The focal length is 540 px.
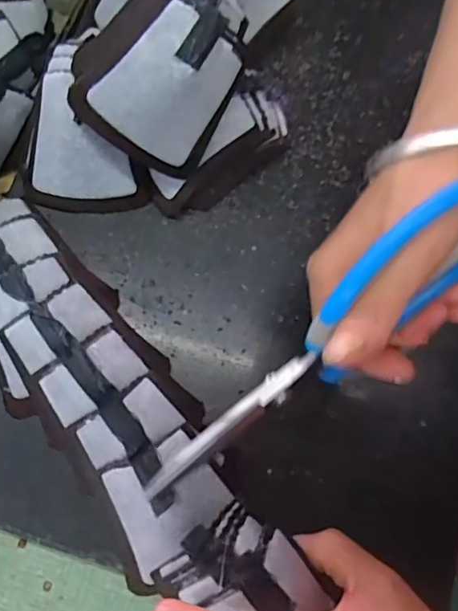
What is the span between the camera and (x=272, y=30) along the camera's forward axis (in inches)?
14.77

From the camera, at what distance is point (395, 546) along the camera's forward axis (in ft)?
0.97

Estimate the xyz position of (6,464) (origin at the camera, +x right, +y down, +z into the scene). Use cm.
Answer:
(-12.6, 8.9, 28.9)

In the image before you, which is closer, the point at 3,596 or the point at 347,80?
the point at 3,596

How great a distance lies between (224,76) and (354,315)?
0.14 meters

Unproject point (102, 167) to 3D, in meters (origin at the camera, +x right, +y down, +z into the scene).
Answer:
(-0.075, -0.080, 0.308)

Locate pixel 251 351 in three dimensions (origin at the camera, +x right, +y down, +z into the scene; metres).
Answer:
(0.010, 0.027, 0.321)

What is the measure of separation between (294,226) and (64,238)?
142mm

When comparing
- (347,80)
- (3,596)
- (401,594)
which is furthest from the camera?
(347,80)

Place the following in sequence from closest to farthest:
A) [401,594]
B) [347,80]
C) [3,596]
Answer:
[401,594] → [3,596] → [347,80]

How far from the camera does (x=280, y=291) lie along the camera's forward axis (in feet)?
1.09

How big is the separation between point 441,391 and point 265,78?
222 millimetres

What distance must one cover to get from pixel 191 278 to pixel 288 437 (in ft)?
0.35

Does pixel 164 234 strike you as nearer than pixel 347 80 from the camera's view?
Yes

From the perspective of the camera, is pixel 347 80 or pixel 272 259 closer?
pixel 272 259

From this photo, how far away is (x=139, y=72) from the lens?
10.28 inches

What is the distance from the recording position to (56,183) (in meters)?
0.31

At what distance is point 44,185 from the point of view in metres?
0.32

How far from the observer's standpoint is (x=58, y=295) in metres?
0.28

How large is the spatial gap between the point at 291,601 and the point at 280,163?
24.6 centimetres

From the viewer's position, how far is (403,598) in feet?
0.80

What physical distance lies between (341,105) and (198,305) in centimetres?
16.4

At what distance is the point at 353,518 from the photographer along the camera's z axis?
0.30 m
